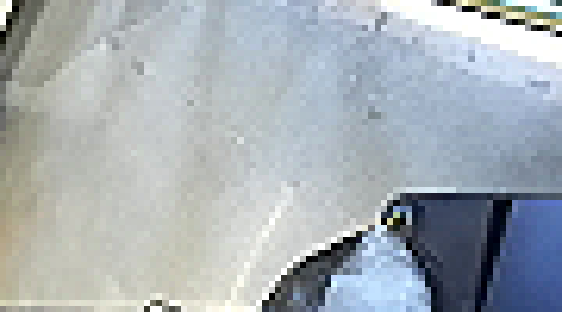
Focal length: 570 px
Of the spot at x=234, y=115 and the spot at x=96, y=202, the more remote from the camera is the spot at x=96, y=202.
Relative to the camera, the spot at x=84, y=171 is deeper than the spot at x=433, y=21 by 1.21 m.
Judging by eye, the spot at x=46, y=202 is 2.73 m from the camera.
The estimated depth of the spot at x=15, y=209 from the camera is 2.97 m.
